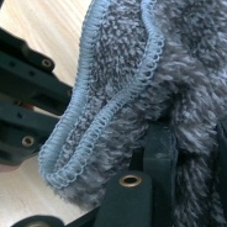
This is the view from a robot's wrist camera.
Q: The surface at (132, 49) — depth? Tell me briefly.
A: From the viewpoint of this photo, the surface at (132, 49) is 9.5 cm away.
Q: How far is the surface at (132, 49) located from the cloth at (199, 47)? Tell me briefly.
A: Taking depth into account, the surface at (132, 49) and the cloth at (199, 47) are 2.5 cm apart.
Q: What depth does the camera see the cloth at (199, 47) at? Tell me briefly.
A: The distance from the camera to the cloth at (199, 47) is 9.7 cm.
